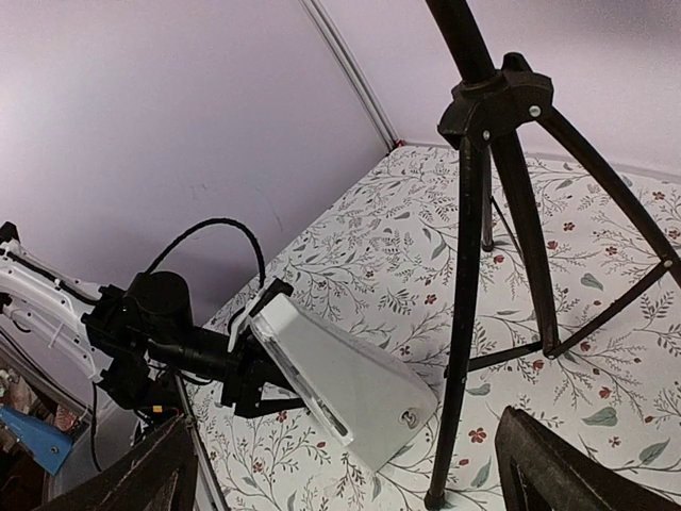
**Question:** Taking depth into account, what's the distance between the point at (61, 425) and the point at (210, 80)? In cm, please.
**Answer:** 91.5 cm.

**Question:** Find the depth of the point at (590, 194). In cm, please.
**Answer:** 43.0 cm.

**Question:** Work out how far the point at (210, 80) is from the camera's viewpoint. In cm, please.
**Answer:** 65.8 cm.

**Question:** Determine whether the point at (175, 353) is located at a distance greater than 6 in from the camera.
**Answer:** Yes.

